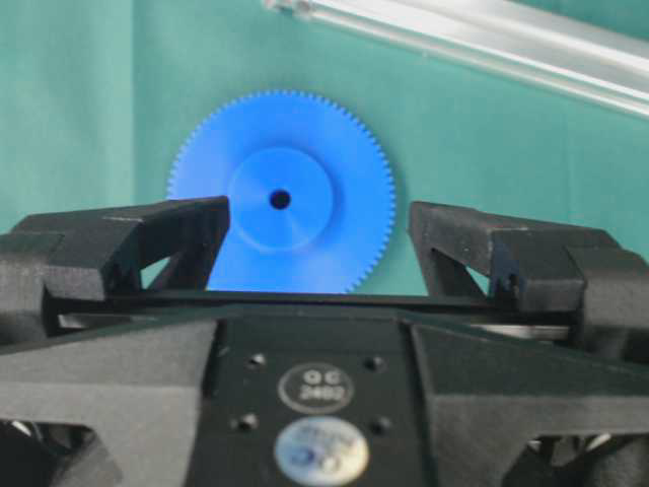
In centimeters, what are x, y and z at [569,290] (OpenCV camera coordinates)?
(4.5, 0.7, 11.9)

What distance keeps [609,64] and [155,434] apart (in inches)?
11.98

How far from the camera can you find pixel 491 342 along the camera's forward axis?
0.324 ft

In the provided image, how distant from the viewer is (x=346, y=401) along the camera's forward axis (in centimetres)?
8.4

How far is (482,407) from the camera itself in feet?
0.285

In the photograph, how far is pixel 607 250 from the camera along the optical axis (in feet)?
0.423

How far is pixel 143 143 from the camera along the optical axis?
361 millimetres

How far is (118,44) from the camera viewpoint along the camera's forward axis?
1.188 feet

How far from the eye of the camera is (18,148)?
1.192 ft

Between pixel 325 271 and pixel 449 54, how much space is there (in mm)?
133

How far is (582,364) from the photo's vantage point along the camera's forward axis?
9.5 centimetres

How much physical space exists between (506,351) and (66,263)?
76 mm

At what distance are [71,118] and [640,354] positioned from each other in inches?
12.79

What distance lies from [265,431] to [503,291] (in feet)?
0.226

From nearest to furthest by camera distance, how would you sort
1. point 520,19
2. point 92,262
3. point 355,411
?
point 355,411, point 92,262, point 520,19

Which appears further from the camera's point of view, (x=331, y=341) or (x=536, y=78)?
(x=536, y=78)

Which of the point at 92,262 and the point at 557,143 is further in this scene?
the point at 557,143

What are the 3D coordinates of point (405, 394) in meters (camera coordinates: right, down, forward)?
(0.011, 0.018, 0.085)

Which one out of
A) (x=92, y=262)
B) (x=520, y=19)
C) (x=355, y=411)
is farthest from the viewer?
(x=520, y=19)

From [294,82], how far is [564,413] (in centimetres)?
29.9

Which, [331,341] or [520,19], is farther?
[520,19]

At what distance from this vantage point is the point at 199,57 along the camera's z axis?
361mm

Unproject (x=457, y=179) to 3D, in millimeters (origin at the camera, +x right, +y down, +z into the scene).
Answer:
(75, -40, 360)
